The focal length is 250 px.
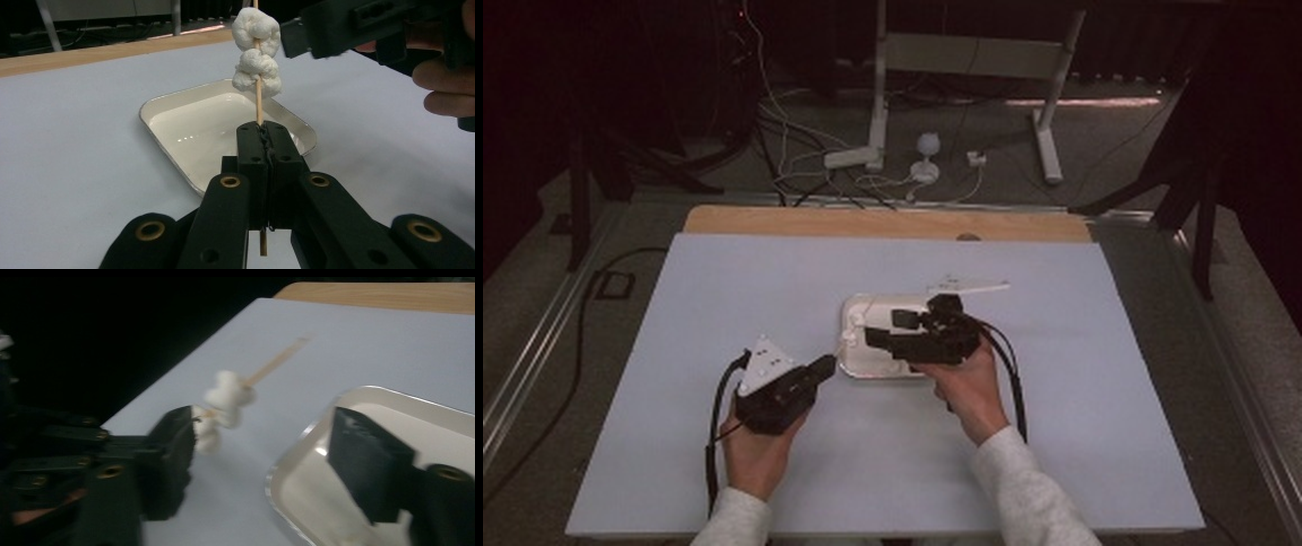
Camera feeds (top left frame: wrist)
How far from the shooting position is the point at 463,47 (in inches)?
5.01

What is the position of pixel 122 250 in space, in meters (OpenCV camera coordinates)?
(-0.024, 0.024, 0.050)

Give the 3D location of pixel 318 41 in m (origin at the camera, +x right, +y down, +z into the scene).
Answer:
(0.038, -0.044, 0.115)

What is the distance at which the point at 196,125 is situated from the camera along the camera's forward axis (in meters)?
0.276

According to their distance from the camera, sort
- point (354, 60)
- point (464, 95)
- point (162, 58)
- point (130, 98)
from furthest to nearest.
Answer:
point (354, 60) > point (162, 58) > point (130, 98) > point (464, 95)

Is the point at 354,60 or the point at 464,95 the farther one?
the point at 354,60

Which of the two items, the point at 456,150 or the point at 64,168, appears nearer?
the point at 64,168

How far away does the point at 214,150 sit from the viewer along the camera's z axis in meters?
0.250

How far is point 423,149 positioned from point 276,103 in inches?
7.56

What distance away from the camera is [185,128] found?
0.884 feet

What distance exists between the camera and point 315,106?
1.123ft

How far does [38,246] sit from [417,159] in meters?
0.370

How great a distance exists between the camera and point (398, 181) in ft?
0.840

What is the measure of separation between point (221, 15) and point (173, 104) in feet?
8.115

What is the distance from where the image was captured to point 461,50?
0.419ft

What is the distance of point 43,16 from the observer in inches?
51.78

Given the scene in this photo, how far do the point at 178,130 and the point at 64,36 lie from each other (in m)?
1.900

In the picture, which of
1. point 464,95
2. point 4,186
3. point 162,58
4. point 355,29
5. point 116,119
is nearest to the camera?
point 355,29

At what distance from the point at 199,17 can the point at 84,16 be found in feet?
3.642

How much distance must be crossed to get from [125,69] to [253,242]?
11.54 inches

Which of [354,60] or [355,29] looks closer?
[355,29]

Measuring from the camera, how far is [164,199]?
20.2 centimetres

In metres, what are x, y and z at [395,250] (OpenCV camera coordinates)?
(0.031, 0.023, 0.048)
